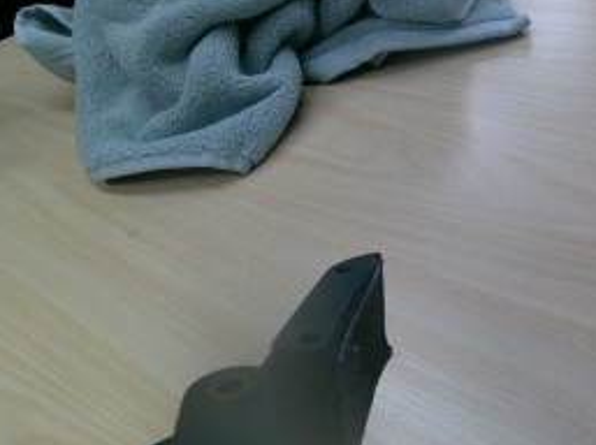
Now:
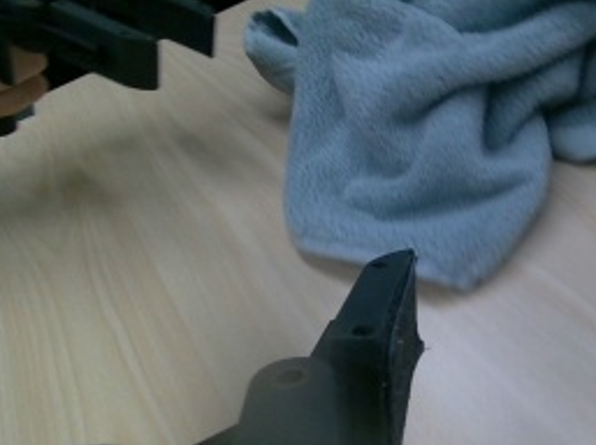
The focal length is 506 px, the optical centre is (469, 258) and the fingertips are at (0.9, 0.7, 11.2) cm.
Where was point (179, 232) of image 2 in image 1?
out of view
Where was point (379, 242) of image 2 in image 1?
[163, 148]
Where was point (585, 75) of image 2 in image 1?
[319, 15]
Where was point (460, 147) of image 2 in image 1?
[218, 65]
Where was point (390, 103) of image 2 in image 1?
[154, 43]
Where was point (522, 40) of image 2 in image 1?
out of view
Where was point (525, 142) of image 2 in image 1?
[277, 64]
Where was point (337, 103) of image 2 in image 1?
[118, 70]
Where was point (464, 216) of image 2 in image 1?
[232, 118]
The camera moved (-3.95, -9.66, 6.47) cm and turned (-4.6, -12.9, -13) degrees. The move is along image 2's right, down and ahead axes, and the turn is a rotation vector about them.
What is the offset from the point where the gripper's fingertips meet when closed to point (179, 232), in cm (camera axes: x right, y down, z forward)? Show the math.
In image 1: out of view, so can't triangulate
Depth ~ 26.6 cm
Right of the camera ~ -15.4 cm
Down from the camera ~ -1.4 cm
Offset = (right, down, depth) - fingertips = (-15.4, -1.4, 26.6) - (0.9, 0.7, 11.2) = (-16.3, -2.1, 15.4) cm
Would the fingertips close on that exact spot? no
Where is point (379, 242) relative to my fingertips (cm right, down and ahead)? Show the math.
In image 1: (163, 148)
Lens distortion: small
With the camera's turn undone = (163, 148) rotated by (4.6, 12.9, 13) degrees = (329, 68)
Shift in y = 68 - 242 = -174 px
Pixels from centre = 68 - 258 = -190 px
Depth = (focal length * move down - pixels from centre * move ahead) / shift = (506 * (-9.66) - (-190) * 6.47) / (-174) = (-4887.96 - (-1229.3)) / (-174) = -3658.66 / (-174) = 21.0 cm
Right of the camera = (x - centre x) * depth / focal length = (379 - 469) * 21.0 / 506 = -3.7 cm
Down from the camera = (y - centre y) * depth / focal length = (242 - 258) * 21.0 / 506 = -0.7 cm
Offset = (right, down, depth) - fingertips = (-3.7, -0.7, 21.0) - (0.9, 0.7, 11.2) = (-4.6, -1.4, 9.8) cm
Would the fingertips close on that exact spot? no
